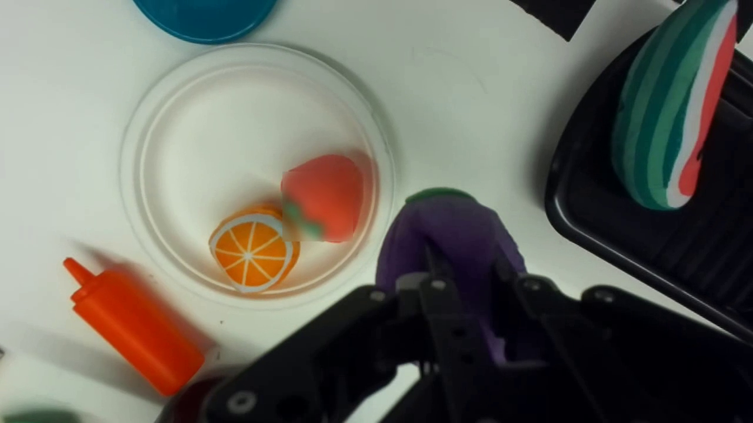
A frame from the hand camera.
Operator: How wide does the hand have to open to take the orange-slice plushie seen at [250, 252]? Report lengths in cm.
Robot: 4.2 cm
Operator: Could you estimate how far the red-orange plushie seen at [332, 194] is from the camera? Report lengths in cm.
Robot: 26.2 cm
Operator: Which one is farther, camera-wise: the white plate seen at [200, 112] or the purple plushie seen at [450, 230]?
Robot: the white plate
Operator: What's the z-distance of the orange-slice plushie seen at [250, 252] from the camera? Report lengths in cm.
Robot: 26.2 cm
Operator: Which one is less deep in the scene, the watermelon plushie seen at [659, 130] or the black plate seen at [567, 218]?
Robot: the watermelon plushie
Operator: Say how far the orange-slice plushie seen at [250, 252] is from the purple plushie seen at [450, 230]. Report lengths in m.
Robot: 0.148 m
